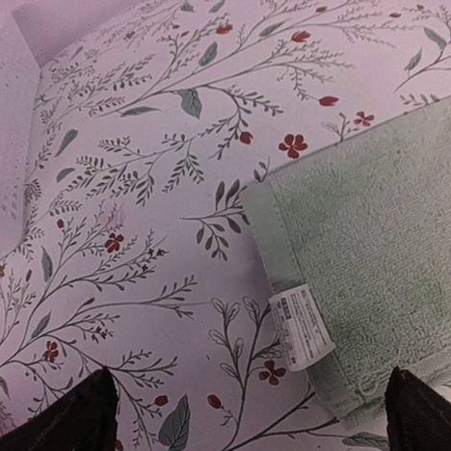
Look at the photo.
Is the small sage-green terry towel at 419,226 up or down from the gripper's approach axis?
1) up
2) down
1

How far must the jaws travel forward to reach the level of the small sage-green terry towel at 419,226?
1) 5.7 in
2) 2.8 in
2

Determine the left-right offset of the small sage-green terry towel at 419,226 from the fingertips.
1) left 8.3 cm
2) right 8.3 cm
2

